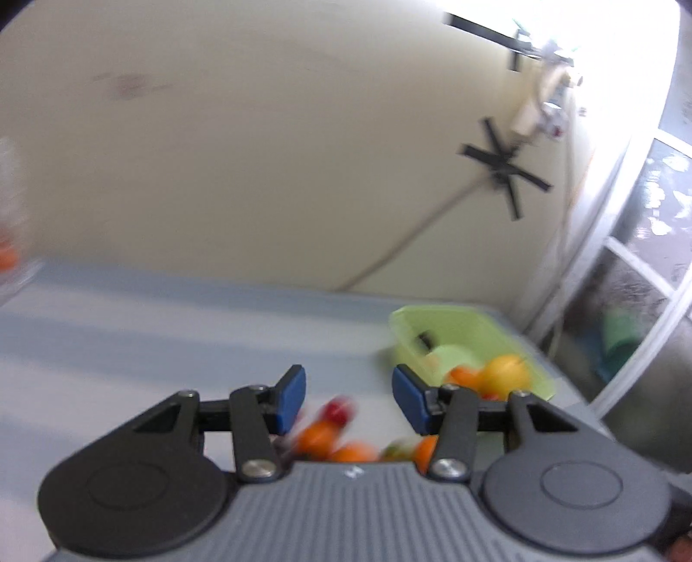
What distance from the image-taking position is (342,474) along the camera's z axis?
0.06 metres

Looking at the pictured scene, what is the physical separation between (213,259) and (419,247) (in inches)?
11.28

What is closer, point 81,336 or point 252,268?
point 81,336

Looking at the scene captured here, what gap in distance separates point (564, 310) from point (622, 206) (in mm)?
260

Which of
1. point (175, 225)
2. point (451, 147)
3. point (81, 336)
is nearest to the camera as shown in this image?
point (81, 336)

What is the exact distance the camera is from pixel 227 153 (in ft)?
0.96

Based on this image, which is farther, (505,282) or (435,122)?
(505,282)

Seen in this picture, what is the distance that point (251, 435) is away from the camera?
0.07m

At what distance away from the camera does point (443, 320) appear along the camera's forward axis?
39.2cm

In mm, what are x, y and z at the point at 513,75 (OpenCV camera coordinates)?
(223, -314, 333)

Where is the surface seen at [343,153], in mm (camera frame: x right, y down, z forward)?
(-14, -164, 340)

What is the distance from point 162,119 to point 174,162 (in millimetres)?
50

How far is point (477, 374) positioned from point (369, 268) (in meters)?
0.21

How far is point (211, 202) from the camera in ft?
1.04

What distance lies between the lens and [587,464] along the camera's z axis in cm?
5.1

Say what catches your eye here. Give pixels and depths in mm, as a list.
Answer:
- red fruit [337,411]: 240 mm

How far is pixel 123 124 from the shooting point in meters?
0.23

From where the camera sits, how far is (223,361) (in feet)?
0.87
